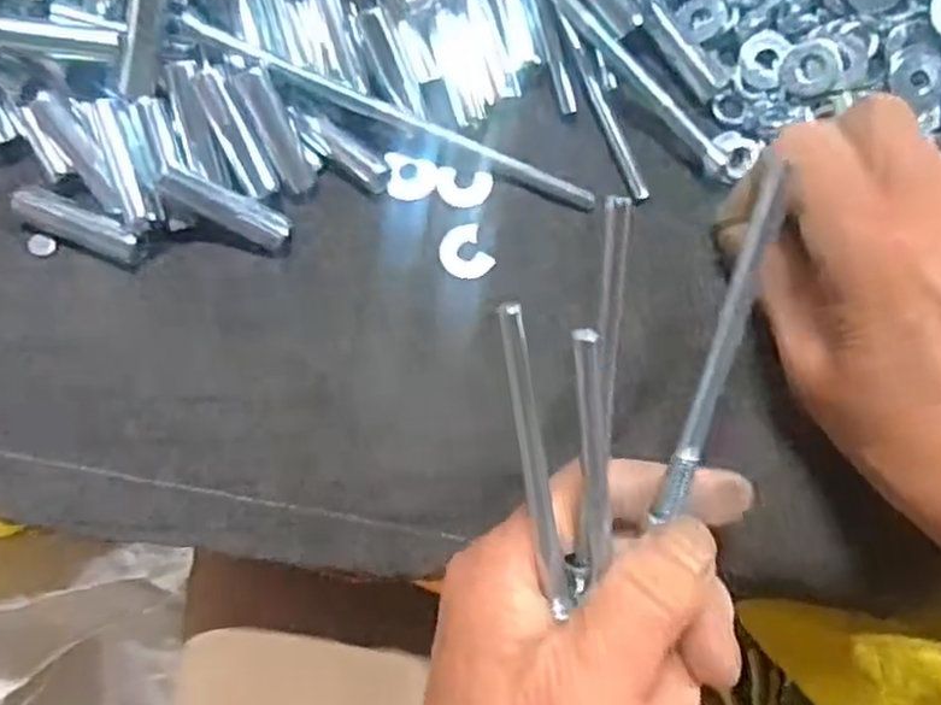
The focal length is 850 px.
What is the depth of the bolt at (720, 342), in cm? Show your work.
Edges: (780, 162), (667, 521)
Real span ≈ 9.7 cm
Span in pixels = √((780 - 667)² + (521 - 162)²) = 376 px
Depth = focal length · real span / span in pixels = 850 · 9.7 / 376 = 21.9 cm
